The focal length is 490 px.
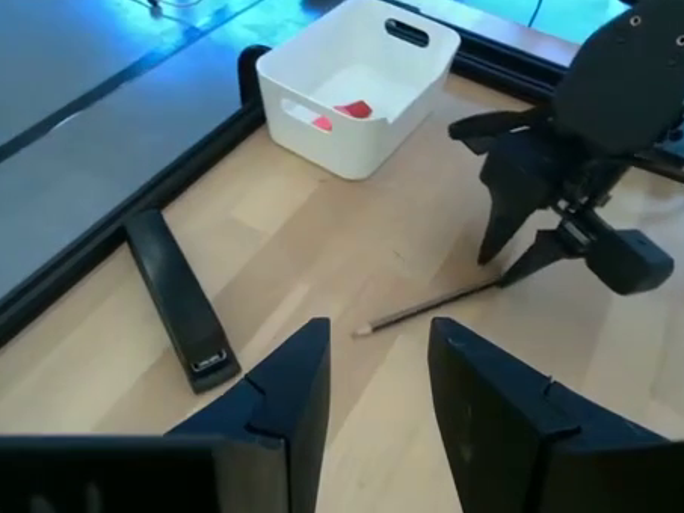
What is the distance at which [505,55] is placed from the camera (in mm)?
618

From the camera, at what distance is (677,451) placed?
0.122 ft

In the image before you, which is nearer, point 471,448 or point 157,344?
point 471,448

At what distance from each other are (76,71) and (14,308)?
1.986 meters

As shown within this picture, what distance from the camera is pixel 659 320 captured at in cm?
41.9

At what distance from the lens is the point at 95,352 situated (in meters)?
0.360

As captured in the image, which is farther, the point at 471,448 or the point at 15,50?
the point at 15,50

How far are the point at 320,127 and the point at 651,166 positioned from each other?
0.360 metres

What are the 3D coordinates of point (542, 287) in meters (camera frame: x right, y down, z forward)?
(0.176, 0.027, 0.430)

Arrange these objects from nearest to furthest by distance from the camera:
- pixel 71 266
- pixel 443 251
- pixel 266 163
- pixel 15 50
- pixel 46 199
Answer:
pixel 71 266
pixel 443 251
pixel 266 163
pixel 46 199
pixel 15 50

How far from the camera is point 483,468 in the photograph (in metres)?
0.075

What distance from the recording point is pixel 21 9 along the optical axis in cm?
220.6

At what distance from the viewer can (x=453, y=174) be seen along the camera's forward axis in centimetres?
50.8

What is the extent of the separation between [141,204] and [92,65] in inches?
76.52

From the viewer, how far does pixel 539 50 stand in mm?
638

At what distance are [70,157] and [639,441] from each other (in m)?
1.929

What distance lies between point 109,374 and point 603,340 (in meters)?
0.388

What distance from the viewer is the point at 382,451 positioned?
0.335m

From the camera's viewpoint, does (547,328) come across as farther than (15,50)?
No

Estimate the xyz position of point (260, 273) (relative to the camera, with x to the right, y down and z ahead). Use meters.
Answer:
(-0.069, 0.015, 0.415)

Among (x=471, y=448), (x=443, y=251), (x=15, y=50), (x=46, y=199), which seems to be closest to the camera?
(x=471, y=448)

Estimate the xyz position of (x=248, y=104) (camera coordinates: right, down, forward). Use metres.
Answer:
(-0.099, -0.160, 0.514)

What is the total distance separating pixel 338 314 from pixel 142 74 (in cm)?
196.2
